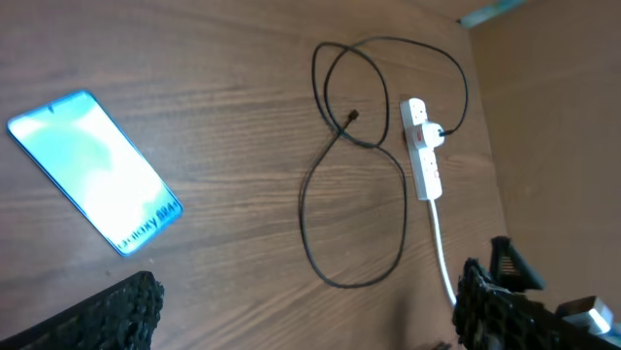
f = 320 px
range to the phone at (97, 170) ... 30.8 cm
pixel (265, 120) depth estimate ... 44.7 cm
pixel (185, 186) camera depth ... 36.7 cm
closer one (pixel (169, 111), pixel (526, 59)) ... pixel (169, 111)
